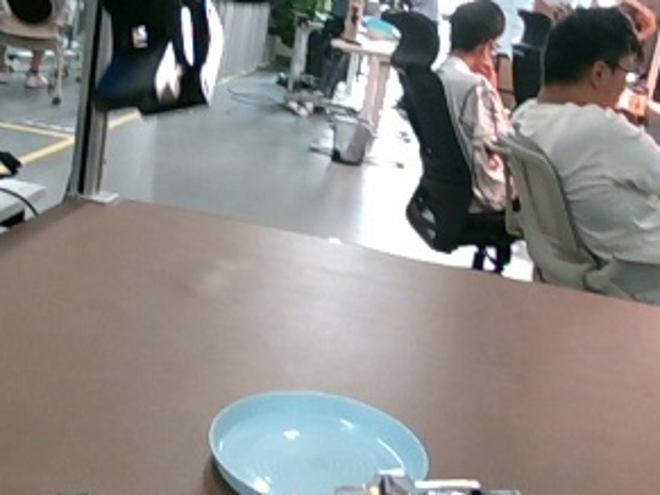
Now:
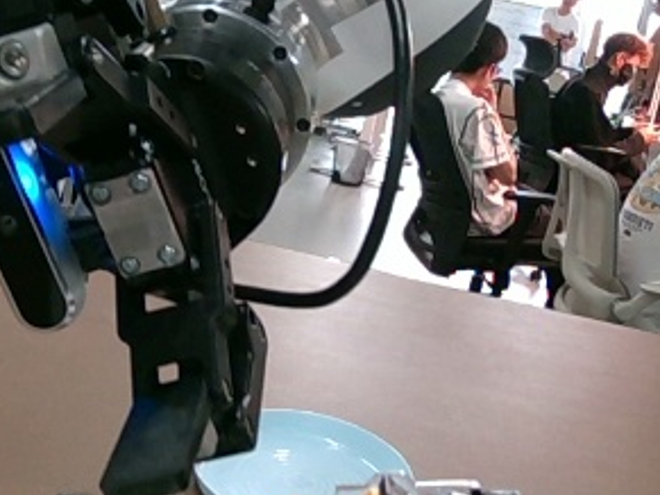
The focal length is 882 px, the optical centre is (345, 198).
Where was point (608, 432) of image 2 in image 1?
[615, 405]
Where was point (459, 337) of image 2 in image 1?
[466, 315]
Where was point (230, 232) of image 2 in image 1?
moved
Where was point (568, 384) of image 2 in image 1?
[574, 359]
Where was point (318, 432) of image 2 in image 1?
[332, 413]
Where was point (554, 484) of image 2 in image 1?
[563, 458]
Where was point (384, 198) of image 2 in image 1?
moved
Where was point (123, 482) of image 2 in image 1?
moved
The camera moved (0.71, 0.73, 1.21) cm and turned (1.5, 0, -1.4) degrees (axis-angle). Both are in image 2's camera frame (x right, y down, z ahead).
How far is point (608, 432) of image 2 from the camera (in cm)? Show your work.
In image 1: (615, 405)
Lens distortion: small
Without the rotation = (615, 405) rotated by (-1.5, 0, 1.4) degrees = (611, 436)
Shift in y = 436 - 432 = 4 px, too small to triangulate
Estimated depth ≈ 97.6 cm
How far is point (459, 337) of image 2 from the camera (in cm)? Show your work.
In image 1: (466, 315)
Lens distortion: small
Without the rotation = (466, 315) rotated by (-1.5, 0, 1.4) degrees = (463, 342)
Shift in y = 342 - 337 = 5 px, too small to triangulate
Estimated depth ≈ 118.8 cm
